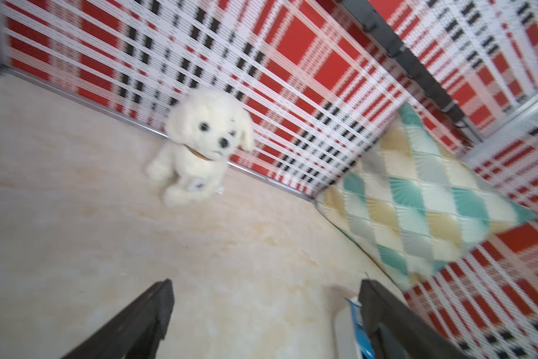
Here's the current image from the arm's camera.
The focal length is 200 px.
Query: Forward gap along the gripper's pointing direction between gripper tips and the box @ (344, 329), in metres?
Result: 0.162 m in the pointing direction.
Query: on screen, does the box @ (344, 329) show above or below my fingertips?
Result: The box @ (344, 329) appears below the fingertips in the frame.
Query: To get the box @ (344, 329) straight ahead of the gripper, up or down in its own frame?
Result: Go down.
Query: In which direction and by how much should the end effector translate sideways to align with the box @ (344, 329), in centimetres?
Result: That's 15.5 cm right.
